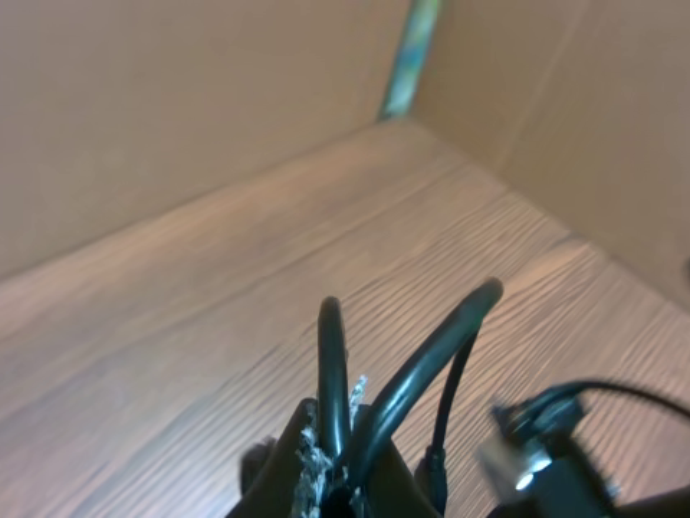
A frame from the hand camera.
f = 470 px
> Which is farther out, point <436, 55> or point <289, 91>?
point <436, 55>
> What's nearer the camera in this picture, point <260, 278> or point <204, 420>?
point <204, 420>
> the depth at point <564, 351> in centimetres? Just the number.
58.9
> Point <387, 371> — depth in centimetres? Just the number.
52.9
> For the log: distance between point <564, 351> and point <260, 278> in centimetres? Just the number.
39.4
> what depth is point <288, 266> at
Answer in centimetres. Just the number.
60.4
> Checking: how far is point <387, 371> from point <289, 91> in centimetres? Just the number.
40.1
